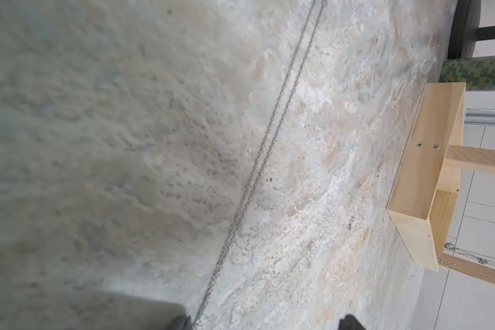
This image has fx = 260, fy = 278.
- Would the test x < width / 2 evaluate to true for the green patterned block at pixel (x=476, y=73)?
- No
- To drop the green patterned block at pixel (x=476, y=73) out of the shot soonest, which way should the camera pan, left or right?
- Left
